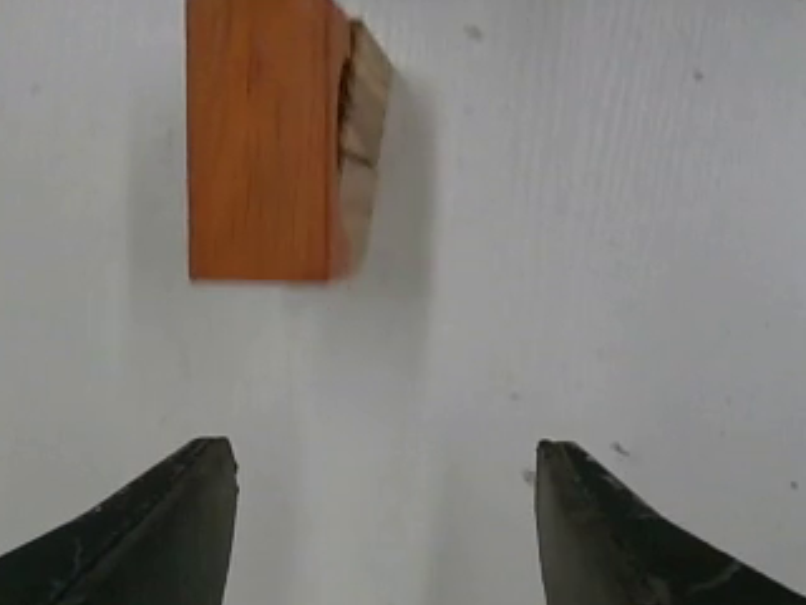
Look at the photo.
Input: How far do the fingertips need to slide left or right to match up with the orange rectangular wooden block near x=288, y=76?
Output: Left 2.0 cm
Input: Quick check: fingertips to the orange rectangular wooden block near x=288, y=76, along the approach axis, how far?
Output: 8.7 cm
